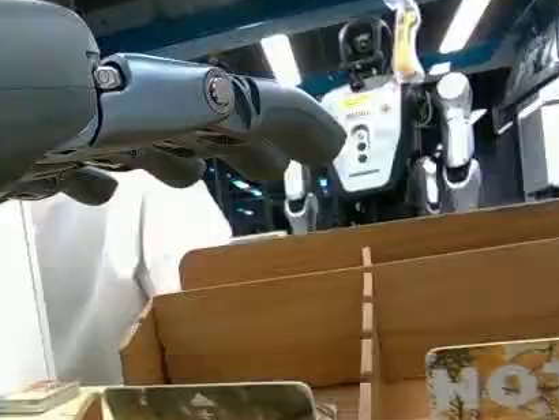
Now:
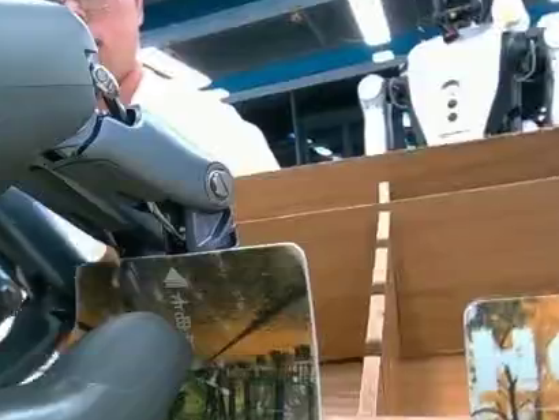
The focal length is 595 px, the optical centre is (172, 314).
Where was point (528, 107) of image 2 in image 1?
[427, 150]
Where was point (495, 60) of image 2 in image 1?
[397, 108]
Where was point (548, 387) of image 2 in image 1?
[486, 406]
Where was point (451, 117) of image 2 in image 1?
[362, 159]
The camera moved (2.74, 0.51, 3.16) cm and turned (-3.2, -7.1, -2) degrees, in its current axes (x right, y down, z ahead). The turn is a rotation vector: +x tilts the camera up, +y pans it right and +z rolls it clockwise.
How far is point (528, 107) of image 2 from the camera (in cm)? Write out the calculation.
Match in image 1: (427, 150)
Lens distortion: small
Corrected for the turn = (427, 150) rotated by (3.2, 7.1, 2) degrees = (532, 113)
Shift in y = 113 − 107 = 6 px, too small to triangulate
Depth ≈ 162.5 cm
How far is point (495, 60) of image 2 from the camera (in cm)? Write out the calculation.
Match in image 1: (397, 108)
Lens distortion: small
Corrected for the turn = (397, 108) rotated by (3.2, 7.1, 2) degrees = (500, 67)
Shift in y = 67 − 60 = 7 px, too small to triangulate
Depth ≈ 151.0 cm
